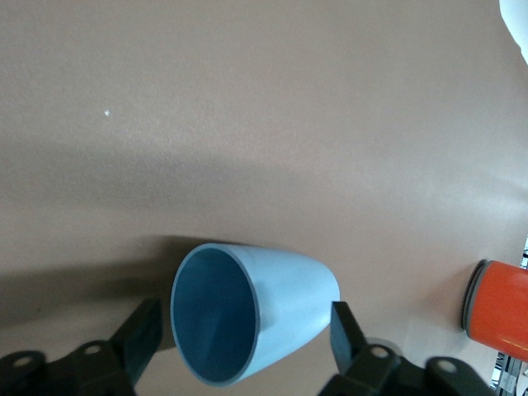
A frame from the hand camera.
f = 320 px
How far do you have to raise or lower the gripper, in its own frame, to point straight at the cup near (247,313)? down by 2.7cm
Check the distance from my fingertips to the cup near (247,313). 7.4cm
